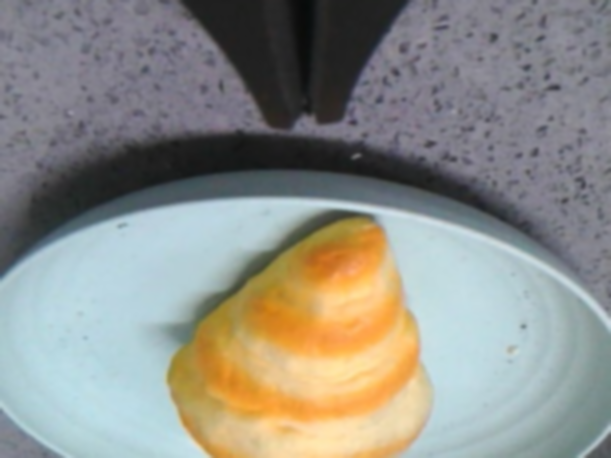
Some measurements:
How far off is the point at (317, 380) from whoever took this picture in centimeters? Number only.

19.6

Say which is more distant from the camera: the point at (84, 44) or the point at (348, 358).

point at (348, 358)

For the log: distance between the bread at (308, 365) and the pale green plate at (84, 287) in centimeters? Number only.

8.1

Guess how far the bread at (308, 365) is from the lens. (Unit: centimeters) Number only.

19.4

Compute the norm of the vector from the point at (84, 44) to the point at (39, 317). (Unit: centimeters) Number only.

10.5

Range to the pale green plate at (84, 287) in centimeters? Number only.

22.8

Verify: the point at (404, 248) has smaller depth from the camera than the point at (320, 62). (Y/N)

N

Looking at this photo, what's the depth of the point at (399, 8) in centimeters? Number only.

8.2

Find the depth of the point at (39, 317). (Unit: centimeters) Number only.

23.2

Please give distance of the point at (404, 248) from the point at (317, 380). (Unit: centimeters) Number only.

4.6

